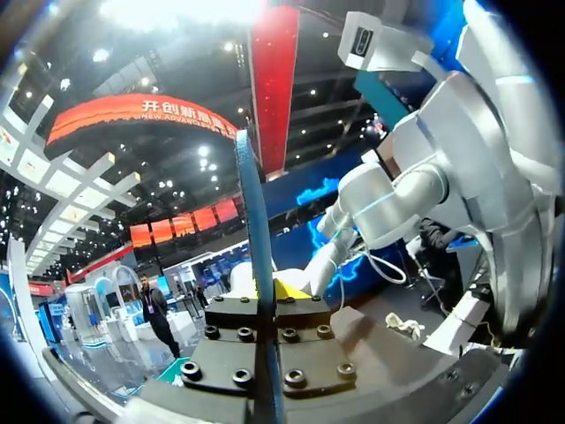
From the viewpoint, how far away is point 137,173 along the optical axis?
435.2cm

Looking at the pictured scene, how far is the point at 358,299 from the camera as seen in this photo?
2432 mm

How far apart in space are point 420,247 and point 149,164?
6190 millimetres

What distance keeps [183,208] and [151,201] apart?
1390 mm

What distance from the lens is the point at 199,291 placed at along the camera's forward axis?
578.6 cm

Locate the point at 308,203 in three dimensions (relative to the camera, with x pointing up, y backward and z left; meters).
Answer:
(0.103, -2.447, -0.429)

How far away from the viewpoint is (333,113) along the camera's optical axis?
19.869 feet

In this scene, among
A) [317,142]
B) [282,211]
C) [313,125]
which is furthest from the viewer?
[317,142]

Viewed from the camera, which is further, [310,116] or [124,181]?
[310,116]

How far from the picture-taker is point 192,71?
9.333 feet

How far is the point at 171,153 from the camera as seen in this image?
4610 mm

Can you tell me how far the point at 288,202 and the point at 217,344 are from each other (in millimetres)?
2365

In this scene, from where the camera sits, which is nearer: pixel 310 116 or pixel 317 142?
pixel 310 116

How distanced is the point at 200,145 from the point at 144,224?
13.936ft

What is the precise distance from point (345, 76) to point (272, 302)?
642.1cm

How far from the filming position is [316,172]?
8.216 feet

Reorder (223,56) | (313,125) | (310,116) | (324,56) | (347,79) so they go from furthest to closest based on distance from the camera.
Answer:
1. (313,125)
2. (310,116)
3. (347,79)
4. (324,56)
5. (223,56)

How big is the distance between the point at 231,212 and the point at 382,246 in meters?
6.809

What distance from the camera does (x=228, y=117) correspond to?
473.0cm

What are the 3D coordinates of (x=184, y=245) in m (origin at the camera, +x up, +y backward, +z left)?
(-1.287, -6.462, 3.512)

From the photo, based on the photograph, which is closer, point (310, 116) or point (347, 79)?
point (347, 79)

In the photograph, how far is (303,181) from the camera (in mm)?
2476

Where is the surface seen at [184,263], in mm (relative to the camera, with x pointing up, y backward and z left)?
(-1930, -6146, 3364)
